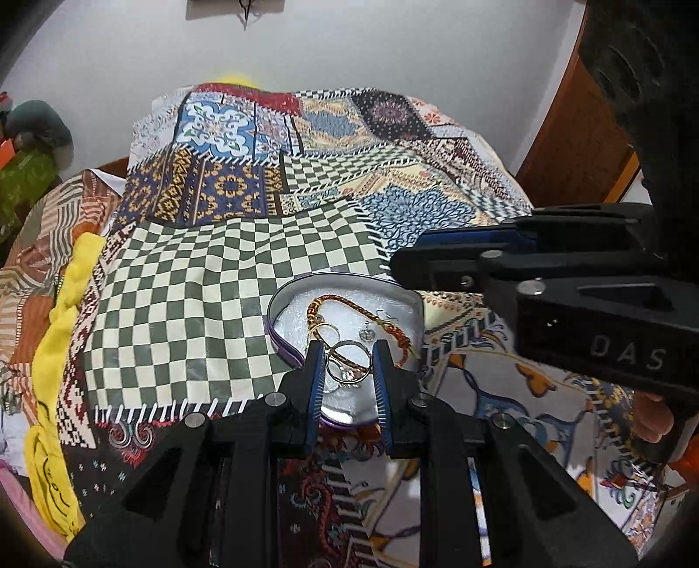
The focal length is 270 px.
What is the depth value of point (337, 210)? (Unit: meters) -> 0.275 m
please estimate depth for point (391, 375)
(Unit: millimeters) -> 95 mm
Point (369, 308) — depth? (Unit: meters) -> 0.181 m
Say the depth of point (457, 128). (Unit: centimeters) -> 54.5 cm
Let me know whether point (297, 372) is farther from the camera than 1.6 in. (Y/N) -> Y
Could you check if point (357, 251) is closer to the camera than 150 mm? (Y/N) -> N
